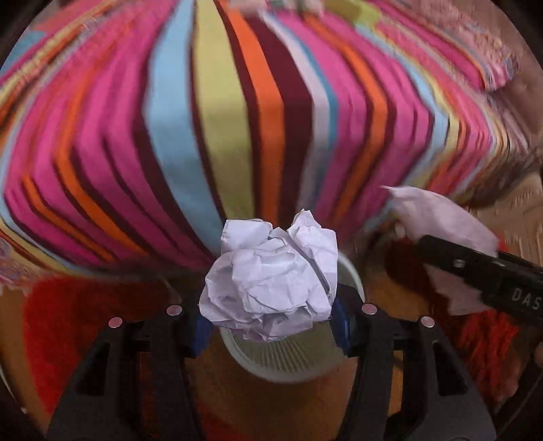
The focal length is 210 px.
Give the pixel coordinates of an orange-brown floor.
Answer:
(271,407)

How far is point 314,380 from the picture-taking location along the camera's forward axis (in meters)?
0.462

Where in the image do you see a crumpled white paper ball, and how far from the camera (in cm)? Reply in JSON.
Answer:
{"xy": [271, 277], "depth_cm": 7.1}

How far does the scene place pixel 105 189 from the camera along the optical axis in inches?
5.18

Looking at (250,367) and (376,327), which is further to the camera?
(250,367)

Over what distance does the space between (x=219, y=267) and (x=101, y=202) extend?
148mm

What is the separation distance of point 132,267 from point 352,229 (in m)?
0.388

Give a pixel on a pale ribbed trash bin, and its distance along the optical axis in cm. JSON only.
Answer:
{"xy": [288, 359], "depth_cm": 33.7}

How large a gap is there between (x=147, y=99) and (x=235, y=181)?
0.100 m

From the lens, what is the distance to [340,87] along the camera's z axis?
13.6 cm

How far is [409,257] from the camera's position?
37.9cm

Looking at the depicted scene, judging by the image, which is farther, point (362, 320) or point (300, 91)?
point (300, 91)

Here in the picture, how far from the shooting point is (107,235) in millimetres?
180

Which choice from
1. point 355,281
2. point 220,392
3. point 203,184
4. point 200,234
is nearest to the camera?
point 203,184

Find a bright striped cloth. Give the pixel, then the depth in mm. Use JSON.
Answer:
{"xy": [237, 118], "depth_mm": 127}

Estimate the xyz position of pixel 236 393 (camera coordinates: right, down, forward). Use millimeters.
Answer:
(-98, 493, 432)

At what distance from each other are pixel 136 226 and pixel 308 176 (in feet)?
0.591

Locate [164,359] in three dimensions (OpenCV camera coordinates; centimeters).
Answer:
(-3.5, 4.5, 5.0)

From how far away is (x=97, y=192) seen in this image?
13.0 centimetres

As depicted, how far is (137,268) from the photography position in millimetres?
299

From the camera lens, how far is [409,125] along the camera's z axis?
6.12 inches
